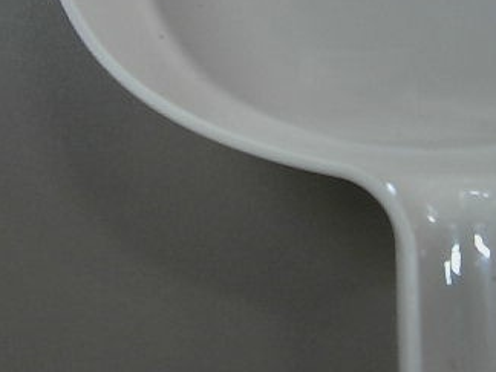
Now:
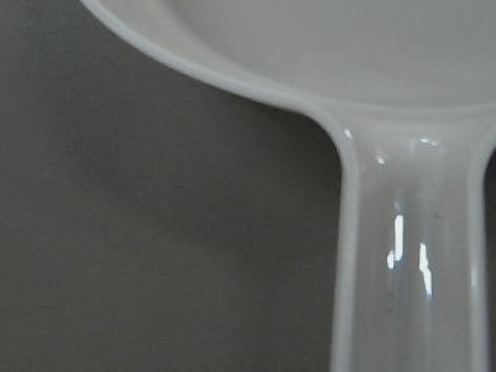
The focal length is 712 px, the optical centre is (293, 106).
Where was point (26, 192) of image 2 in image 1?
[26, 208]
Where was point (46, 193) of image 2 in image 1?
[46, 210]
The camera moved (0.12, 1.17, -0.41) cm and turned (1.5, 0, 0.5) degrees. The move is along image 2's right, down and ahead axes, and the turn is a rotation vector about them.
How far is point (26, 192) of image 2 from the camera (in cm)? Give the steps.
Match in image 1: (26, 208)
Lens distortion: small
With the camera's turn undone = (26, 208) rotated by (-1.5, 0, -0.5) degrees = (26, 229)
Shift in y = 229 - 192 = 37 px
Pixels from centre = 229 - 106 = 123 px
Depth = (focal length * move down - pixels from centre * move ahead) / shift = (712 * 1.17 - 123 * (-0.41)) / 37 = (833.04 - (-50.43)) / 37 = 883.47 / 37 = 23.9 cm
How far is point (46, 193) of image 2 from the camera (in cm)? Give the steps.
Match in image 1: (46, 210)
Lens distortion: small
With the camera's turn undone = (46, 210) rotated by (-1.5, 0, -0.5) degrees = (46, 231)
Shift in y = 231 - 193 = 38 px
Pixels from centre = 231 - 106 = 125 px
Depth = (focal length * move down - pixels from centre * move ahead) / shift = (712 * 1.17 - 125 * (-0.41)) / 38 = (833.04 - (-51.25)) / 38 = 884.29 / 38 = 23.3 cm
